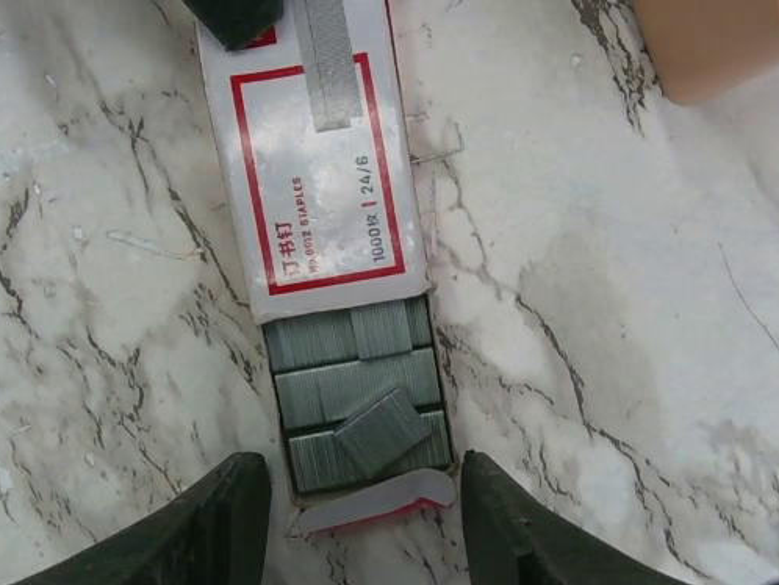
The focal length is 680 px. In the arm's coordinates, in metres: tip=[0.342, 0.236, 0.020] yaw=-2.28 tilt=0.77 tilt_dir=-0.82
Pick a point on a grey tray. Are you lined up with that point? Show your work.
Grey tray: pixel (358, 410)
Spot straight below the gripper: (361, 465)
Offset right in the picture ≈ 0.000 m
Offset up in the picture ≈ 0.013 m
Picture right, in the arm's axes = (cos(yaw), sin(yaw)) = (cos(-2.28), sin(-2.28)) = (-0.651, -0.759)
Picture up, in the arm's axes = (-sin(yaw), cos(yaw)) = (0.759, -0.651)
Move = offset right × picture right + offset up × picture up = 0.000 × (-0.651, -0.759) + 0.013 × (0.759, -0.651) = (0.010, -0.008) m
Target = tip + move = (0.342, 0.236) + (0.010, -0.008) = (0.352, 0.228) m
Distance to move = √(0.010² + (-0.008)²) = 0.013 m
Lined up (within 0.02 m)? 0.013 < 0.02, so yes
